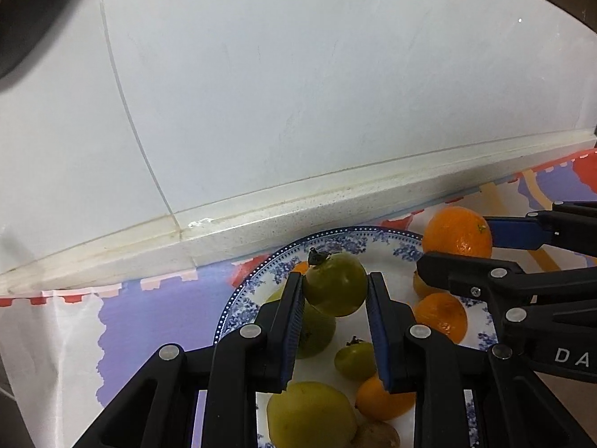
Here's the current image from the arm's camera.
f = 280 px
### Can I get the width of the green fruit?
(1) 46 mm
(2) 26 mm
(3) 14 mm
(2)

